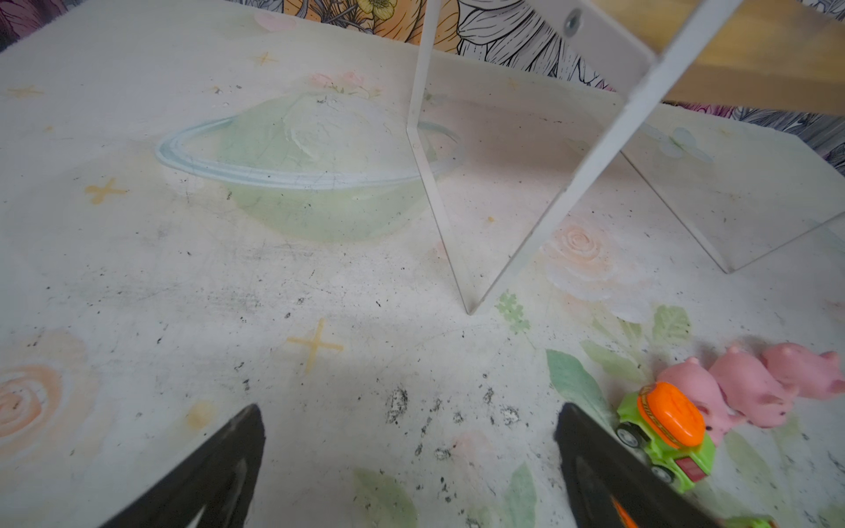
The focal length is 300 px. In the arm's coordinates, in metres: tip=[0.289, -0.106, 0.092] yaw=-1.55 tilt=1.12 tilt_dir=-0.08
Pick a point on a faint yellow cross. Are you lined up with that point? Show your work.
Faint yellow cross: pixel (315, 343)
Where the gripper would land if it went straight down: (379, 453)
Offset right in the picture ≈ -0.043 m
Offset up in the picture ≈ 0.053 m
Picture right, in the arm's axes = (cos(yaw), sin(yaw)) = (cos(-1.55), sin(-1.55)) = (0.021, -1.000)
Picture up, in the arm's axes = (-sin(yaw), cos(yaw)) = (1.000, 0.021)
Move = offset right × picture right + offset up × picture up = -0.043 × (0.021, -1.000) + 0.053 × (1.000, 0.021) = (0.052, 0.044) m
Target = tip + move = (0.289, -0.106) + (0.052, 0.044) = (0.341, -0.062) m
Length of the move = √(0.052² + 0.044²) = 0.068 m
Lined up (within 0.02 m)? 0.068 ≥ 0.02, so no
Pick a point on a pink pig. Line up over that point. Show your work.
Pink pig: pixel (758, 397)
Where the gripper would land if it went straight down: (379, 453)
Offset right in the picture ≈ 0.255 m
Offset up in the picture ≈ 0.030 m
Picture right, in the arm's axes = (cos(yaw), sin(yaw)) = (cos(-1.55), sin(-1.55)) = (0.021, -1.000)
Picture up, in the arm's axes = (-sin(yaw), cos(yaw)) = (1.000, 0.021)
Move = offset right × picture right + offset up × picture up = 0.255 × (0.021, -1.000) + 0.030 × (1.000, 0.021) = (0.035, -0.254) m
Target = tip + move = (0.289, -0.106) + (0.035, -0.254) = (0.324, -0.360) m
Length of the move = √(0.035² + (-0.254)²) = 0.256 m
Lined up already (within 0.02 m)? 0.256 ≥ 0.02, so no
